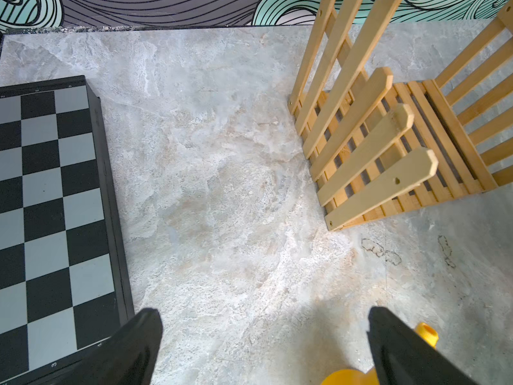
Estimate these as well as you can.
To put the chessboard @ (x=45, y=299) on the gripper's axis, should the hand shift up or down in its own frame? Down
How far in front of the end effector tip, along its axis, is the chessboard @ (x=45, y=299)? Around 7.5 centimeters
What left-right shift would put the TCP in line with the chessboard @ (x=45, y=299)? Left 20.1 centimeters
